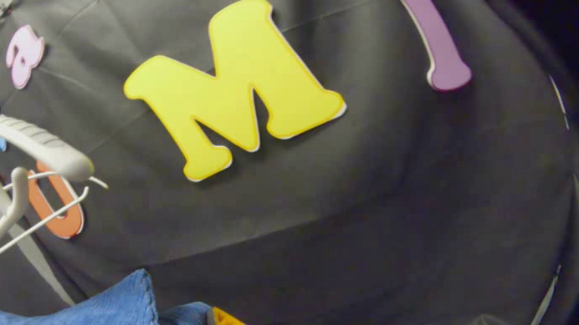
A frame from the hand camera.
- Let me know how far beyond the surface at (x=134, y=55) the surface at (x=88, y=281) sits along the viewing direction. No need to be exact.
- Close to 7 inches.
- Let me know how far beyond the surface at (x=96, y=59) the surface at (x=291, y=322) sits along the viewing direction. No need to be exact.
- Close to 6 inches.
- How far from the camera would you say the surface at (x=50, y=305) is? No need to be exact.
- Around 20 inches.
